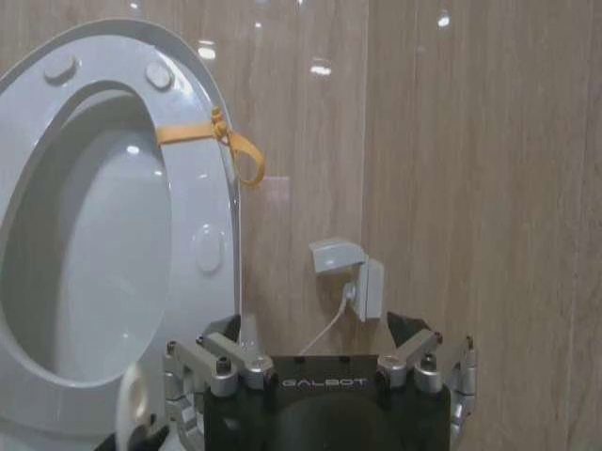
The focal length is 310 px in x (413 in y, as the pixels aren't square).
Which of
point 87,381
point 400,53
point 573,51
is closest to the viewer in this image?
point 573,51

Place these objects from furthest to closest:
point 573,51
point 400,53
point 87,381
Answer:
1. point 400,53
2. point 87,381
3. point 573,51

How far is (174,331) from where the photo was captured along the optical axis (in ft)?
1.203

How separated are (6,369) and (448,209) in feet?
2.062

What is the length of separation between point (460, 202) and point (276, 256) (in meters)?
0.431

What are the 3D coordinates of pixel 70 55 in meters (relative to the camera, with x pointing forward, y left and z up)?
(0.425, 0.331, 0.185)

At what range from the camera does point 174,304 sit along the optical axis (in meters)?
0.367

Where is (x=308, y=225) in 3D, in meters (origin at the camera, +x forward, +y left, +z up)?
(0.768, -0.014, 0.008)

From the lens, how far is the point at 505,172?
1.268ft

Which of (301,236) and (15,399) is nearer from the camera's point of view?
(15,399)

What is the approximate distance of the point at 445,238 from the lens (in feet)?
1.680

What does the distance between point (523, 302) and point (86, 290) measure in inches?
22.80

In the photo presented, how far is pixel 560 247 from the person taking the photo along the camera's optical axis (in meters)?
0.311

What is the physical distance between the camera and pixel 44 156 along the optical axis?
399 mm

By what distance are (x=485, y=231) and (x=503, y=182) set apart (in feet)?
0.185

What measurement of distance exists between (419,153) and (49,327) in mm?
644

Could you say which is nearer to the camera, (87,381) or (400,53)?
(87,381)

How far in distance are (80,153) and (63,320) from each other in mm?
179

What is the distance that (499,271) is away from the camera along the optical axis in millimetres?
391

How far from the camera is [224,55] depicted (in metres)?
0.758

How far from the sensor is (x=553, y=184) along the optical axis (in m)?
0.320

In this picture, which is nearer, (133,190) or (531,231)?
(531,231)

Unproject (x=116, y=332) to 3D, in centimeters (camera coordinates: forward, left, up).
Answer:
(43.3, 27.0, -11.1)
